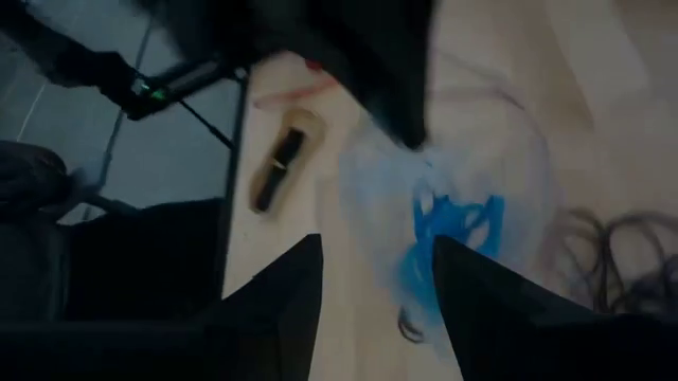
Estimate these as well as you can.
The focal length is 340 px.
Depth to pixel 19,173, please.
approx. 54.3 cm
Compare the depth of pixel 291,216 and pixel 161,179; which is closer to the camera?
pixel 291,216
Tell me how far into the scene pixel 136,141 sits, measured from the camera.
approx. 204.8 cm
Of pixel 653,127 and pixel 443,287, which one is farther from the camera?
pixel 653,127
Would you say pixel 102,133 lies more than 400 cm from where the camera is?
nope
